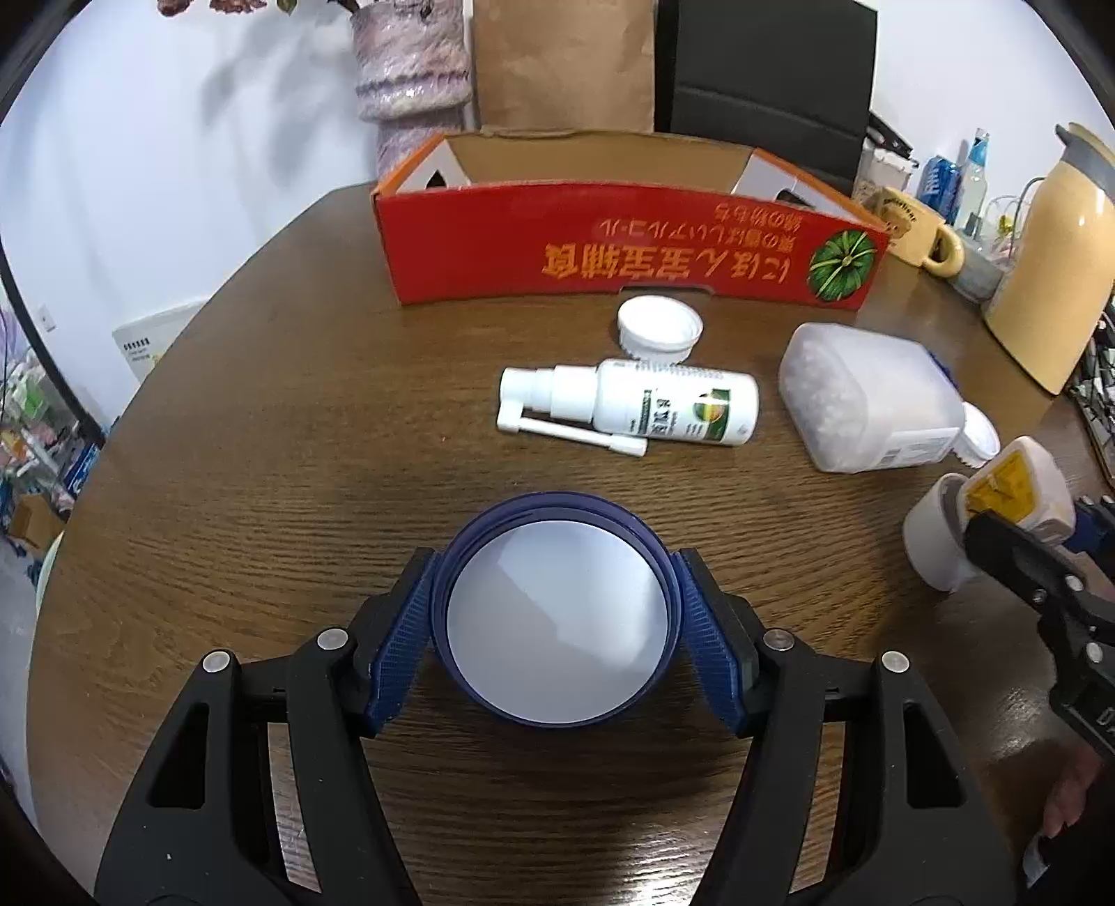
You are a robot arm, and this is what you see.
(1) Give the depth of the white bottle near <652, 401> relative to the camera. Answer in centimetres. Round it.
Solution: approx. 15 cm
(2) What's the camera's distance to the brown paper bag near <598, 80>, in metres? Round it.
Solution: approx. 0.34 m
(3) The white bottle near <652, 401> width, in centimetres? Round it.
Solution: approx. 3 cm
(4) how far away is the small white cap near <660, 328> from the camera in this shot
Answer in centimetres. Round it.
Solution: approx. 19 cm
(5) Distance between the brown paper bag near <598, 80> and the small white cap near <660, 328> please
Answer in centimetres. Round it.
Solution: approx. 37 cm
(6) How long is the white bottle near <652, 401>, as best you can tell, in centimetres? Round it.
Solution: approx. 10 cm
